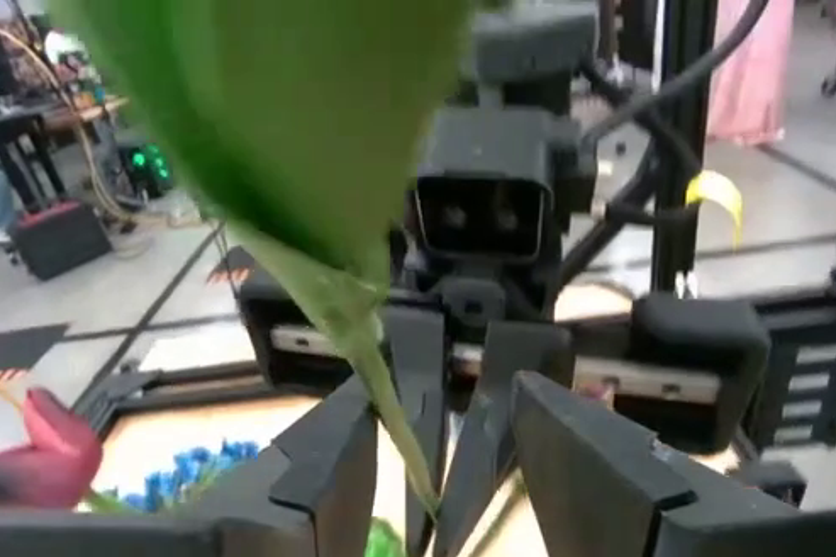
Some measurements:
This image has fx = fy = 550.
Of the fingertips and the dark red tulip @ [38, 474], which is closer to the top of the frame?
the fingertips
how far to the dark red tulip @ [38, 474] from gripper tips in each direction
left by 14.8 centimeters; down by 7.5 centimeters; forward by 7.9 centimeters
